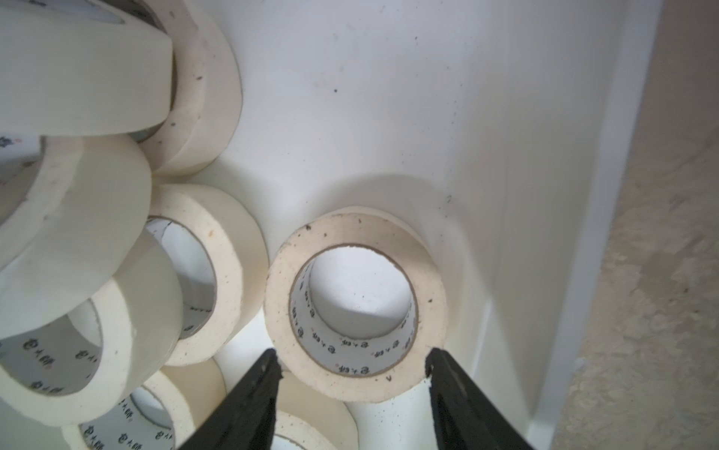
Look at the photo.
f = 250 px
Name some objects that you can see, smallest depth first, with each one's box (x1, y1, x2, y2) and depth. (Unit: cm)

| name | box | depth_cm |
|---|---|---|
| masking tape roll | [108, 0, 242, 176] | 15.1 |
| masking tape roll | [148, 184, 268, 366] | 16.1 |
| masking tape roll | [264, 207, 448, 402] | 16.5 |
| masking tape roll | [273, 372, 359, 450] | 17.5 |
| masking tape roll | [0, 231, 182, 426] | 18.2 |
| masking tape roll | [62, 359, 226, 450] | 18.3 |

